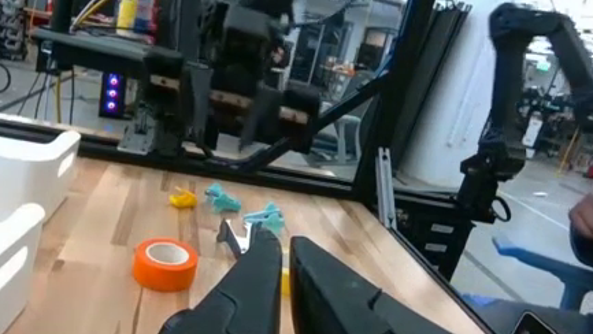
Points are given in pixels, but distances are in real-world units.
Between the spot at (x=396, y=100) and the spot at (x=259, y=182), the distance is 269mm.
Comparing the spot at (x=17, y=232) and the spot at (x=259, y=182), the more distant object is the spot at (x=259, y=182).
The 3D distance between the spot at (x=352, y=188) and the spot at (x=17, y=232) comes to 600mm.
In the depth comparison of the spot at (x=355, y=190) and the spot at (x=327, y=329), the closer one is the spot at (x=327, y=329).
